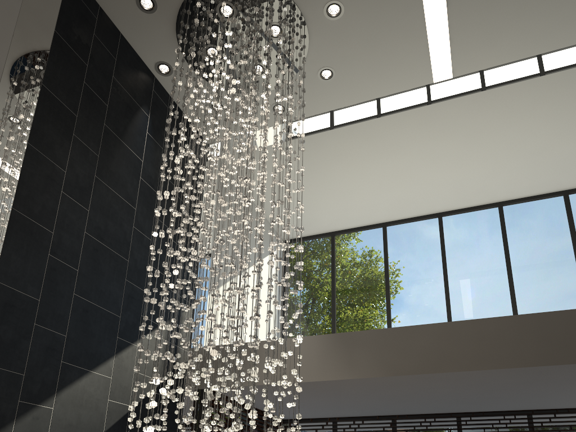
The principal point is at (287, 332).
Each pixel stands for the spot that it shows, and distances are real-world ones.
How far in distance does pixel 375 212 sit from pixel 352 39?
3.10 meters

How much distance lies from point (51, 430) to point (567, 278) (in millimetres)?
6496

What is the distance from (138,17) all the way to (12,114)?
1.90 metres

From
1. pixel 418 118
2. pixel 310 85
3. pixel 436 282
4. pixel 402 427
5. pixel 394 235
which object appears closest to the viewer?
pixel 310 85

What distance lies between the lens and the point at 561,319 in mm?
4313

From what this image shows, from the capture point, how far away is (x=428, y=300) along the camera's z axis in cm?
723

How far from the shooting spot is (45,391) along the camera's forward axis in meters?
3.50

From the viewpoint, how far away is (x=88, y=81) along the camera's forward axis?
4.25 metres

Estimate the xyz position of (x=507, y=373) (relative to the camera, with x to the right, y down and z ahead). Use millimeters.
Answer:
(2035, 378, 4504)

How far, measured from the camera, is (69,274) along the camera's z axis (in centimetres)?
382

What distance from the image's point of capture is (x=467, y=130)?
232 inches

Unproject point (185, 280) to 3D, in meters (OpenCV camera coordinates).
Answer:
(-0.73, -0.37, 3.46)

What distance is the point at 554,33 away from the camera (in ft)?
15.3

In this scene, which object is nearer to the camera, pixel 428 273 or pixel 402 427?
pixel 402 427

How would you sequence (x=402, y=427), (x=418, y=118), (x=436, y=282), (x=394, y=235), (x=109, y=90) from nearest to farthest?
(x=109, y=90)
(x=418, y=118)
(x=402, y=427)
(x=436, y=282)
(x=394, y=235)

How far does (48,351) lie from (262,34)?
142 inches

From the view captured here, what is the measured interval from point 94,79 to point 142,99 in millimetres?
714

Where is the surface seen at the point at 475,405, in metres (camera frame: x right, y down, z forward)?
(2.33, 0.91, 6.04)

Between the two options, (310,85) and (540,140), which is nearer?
(310,85)

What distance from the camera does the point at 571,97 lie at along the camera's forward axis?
17.7 ft

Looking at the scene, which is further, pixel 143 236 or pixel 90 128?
pixel 143 236

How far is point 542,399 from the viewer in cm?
557

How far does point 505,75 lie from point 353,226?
3.30 m
